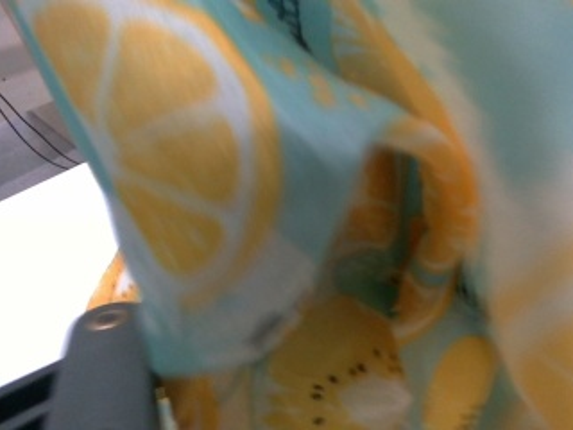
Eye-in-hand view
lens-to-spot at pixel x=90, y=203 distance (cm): 37
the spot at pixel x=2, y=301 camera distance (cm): 30
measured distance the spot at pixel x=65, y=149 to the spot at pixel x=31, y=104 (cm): 26
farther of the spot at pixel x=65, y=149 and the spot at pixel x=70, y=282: spot at pixel x=65, y=149
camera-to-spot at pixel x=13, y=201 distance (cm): 40
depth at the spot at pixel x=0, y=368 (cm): 27
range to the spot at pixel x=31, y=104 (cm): 131
